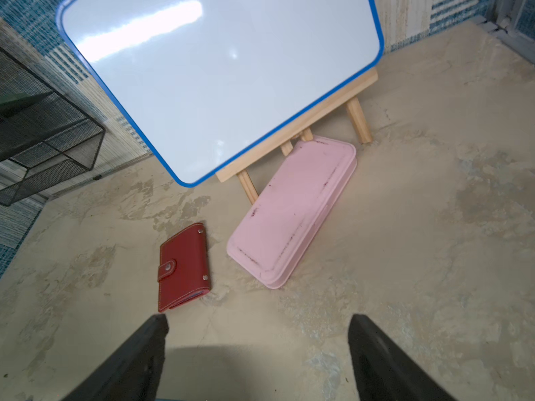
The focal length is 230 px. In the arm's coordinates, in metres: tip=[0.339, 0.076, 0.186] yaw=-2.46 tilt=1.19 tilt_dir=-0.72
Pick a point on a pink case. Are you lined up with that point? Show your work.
Pink case: pixel (269, 241)
Spot straight below the gripper: (331, 370)
Gap right in the picture ≈ -0.044 m
Gap up in the picture ≈ 0.118 m
Picture right, in the arm's axes = (cos(yaw), sin(yaw)) = (cos(-2.46), sin(-2.46)) = (-0.777, -0.630)
Picture up, in the arm's axes = (-sin(yaw), cos(yaw)) = (0.630, -0.777)
Move = gap right × picture right + gap up × picture up = -0.044 × (-0.777, -0.630) + 0.118 × (0.630, -0.777) = (0.109, -0.064) m
Goal = tip + move = (0.339, 0.076) + (0.109, -0.064) = (0.448, 0.012) m
Length of the move = √(0.109² + (-0.064)²) = 0.126 m
Lined up (within 0.02 m)? 0.126 ≥ 0.02, so no
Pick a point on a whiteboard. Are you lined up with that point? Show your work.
Whiteboard: pixel (208, 72)
Spot straight below the gripper: (331, 370)
Gap right in the picture ≈ -0.055 m
Gap up in the picture ≈ 0.245 m
Picture right, in the arm's axes = (cos(yaw), sin(yaw)) = (cos(-2.46), sin(-2.46)) = (-0.777, -0.630)
Picture up, in the arm's axes = (-sin(yaw), cos(yaw)) = (0.630, -0.777)
Move = gap right × picture right + gap up × picture up = -0.055 × (-0.777, -0.630) + 0.245 × (0.630, -0.777) = (0.197, -0.156) m
Goal = tip + move = (0.339, 0.076) + (0.197, -0.156) = (0.536, -0.080) m
Length of the move = √(0.197² + (-0.156)²) = 0.251 m
Lined up (within 0.02 m)? 0.251 ≥ 0.02, so no
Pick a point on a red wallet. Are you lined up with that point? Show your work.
Red wallet: pixel (184, 274)
Spot straight below the gripper: (331, 370)
Gap right in the picture ≈ -0.180 m
Gap up in the picture ≈ 0.109 m
Picture right, in the arm's axes = (cos(yaw), sin(yaw)) = (cos(-2.46), sin(-2.46)) = (-0.777, -0.630)
Picture up, in the arm's axes = (-sin(yaw), cos(yaw)) = (0.630, -0.777)
Move = gap right × picture right + gap up × picture up = -0.180 × (-0.777, -0.630) + 0.109 × (0.630, -0.777) = (0.209, 0.029) m
Goal = tip + move = (0.339, 0.076) + (0.209, 0.029) = (0.548, 0.105) m
Length of the move = √(0.209² + 0.029²) = 0.211 m
Lined up (within 0.02 m)? 0.211 ≥ 0.02, so no
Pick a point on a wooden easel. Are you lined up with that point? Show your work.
Wooden easel: pixel (298, 129)
Spot straight below the gripper: (331, 370)
Gap right in the picture ≈ 0.021 m (measured in the arm's xy plane; from this camera angle, the point appears left of the landing spot)
Gap up in the picture ≈ 0.219 m
Picture right, in the arm's axes = (cos(yaw), sin(yaw)) = (cos(-2.46), sin(-2.46)) = (-0.777, -0.630)
Picture up, in the arm's axes = (-sin(yaw), cos(yaw)) = (0.630, -0.777)
Move = gap right × picture right + gap up × picture up = 0.021 × (-0.777, -0.630) + 0.219 × (0.630, -0.777) = (0.122, -0.183) m
Goal = tip + move = (0.339, 0.076) + (0.122, -0.183) = (0.461, -0.107) m
Length of the move = √(0.122² + (-0.183)²) = 0.220 m
Lined up (within 0.02 m)? 0.220 ≥ 0.02, so no
